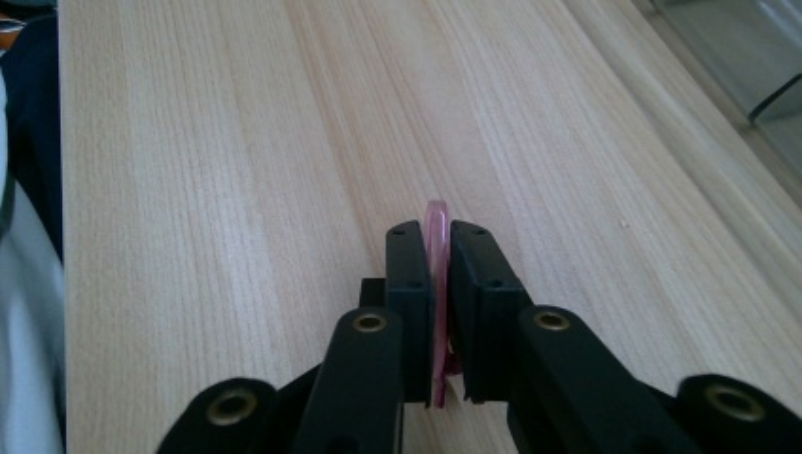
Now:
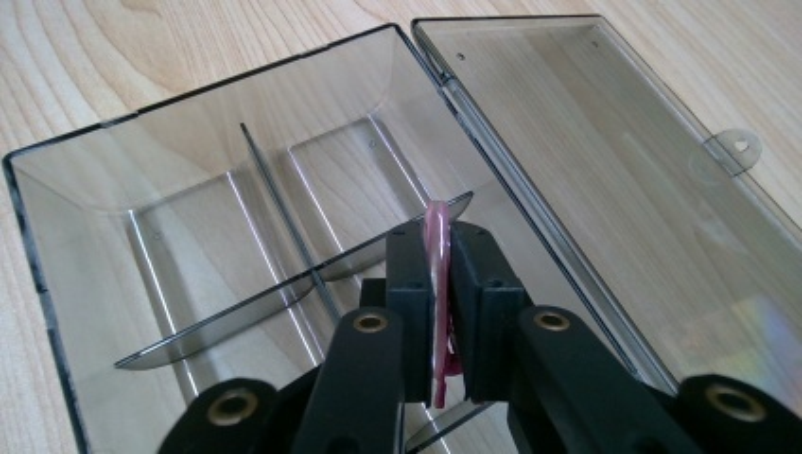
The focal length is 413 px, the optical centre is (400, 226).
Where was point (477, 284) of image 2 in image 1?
on the gripper
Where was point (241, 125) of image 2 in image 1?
out of view
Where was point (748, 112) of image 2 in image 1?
out of view
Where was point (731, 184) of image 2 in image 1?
out of view
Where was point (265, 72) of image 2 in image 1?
out of view
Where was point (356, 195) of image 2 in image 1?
out of view
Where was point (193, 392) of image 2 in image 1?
[669, 37]
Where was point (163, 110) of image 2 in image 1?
out of view
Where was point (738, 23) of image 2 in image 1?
out of view
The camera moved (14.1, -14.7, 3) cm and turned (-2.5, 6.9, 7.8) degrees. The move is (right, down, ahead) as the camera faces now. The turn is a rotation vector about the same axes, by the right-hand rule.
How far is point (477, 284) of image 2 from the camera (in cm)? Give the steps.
In image 1: it moves with the camera, so can't triangulate
Depth by eye: about 7.4 cm
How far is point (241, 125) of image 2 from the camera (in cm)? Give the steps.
In image 1: out of view, so can't triangulate
Depth by eye: about 14.4 cm
